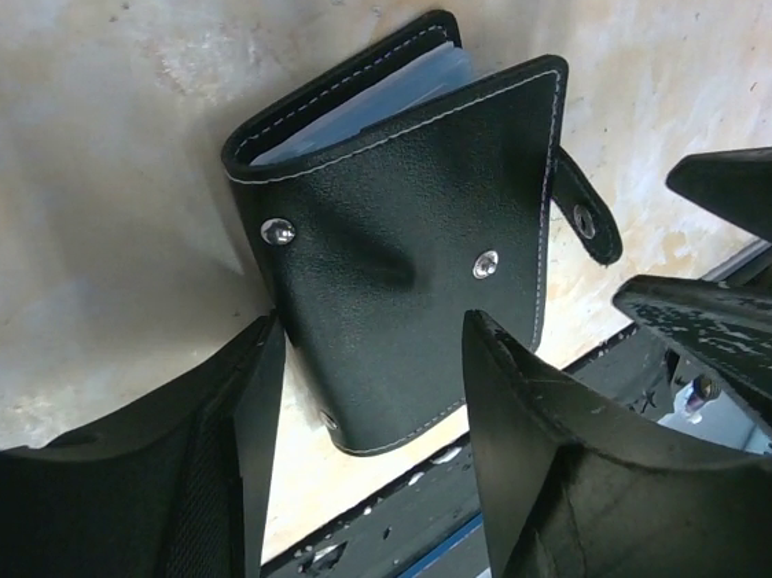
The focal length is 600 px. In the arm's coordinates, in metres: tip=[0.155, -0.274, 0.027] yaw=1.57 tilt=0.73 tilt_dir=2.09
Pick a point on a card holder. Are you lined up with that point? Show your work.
Card holder: at (396, 220)
Going straight down, the gripper lands at: (368, 323)
Gap right in the picture ≈ 0.006 m
Gap up in the picture ≈ 0.029 m
Picture right, in the arm's axes = (cos(yaw), sin(yaw)) = (cos(1.57), sin(1.57)) = (0.001, 1.000)
Picture up, in the arm's axes = (-sin(yaw), cos(yaw)) = (-1.000, 0.001)
Move = gap right × picture right + gap up × picture up = 0.006 × (0.001, 1.000) + 0.029 × (-1.000, 0.001) = (-0.029, 0.006) m
Target = tip + move = (0.155, -0.274) + (-0.029, 0.006) = (0.126, -0.268) m
Distance to move = √((-0.029)² + 0.006²) = 0.030 m
Lined up (within 0.02 m)? 0.030 ≥ 0.02, so no
